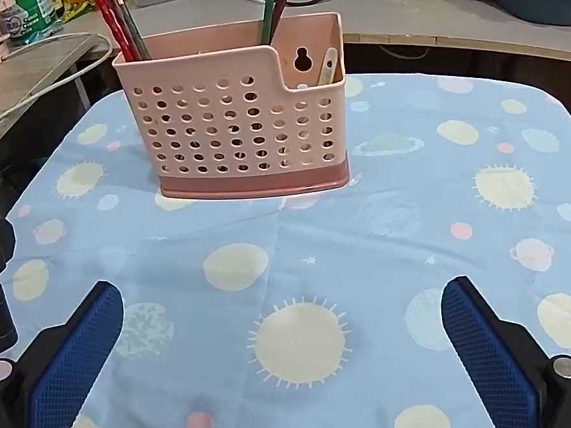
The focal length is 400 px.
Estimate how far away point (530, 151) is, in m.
0.374
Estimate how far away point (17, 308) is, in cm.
29.2
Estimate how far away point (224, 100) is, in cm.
30.9
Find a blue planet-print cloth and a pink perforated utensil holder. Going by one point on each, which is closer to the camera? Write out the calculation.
Blue planet-print cloth: pixel (282, 412), depth ≈ 22.2 cm
Pink perforated utensil holder: pixel (228, 124), depth ≈ 32.1 cm
Compare the depths: 22.2 < 32.1
Closer: blue planet-print cloth
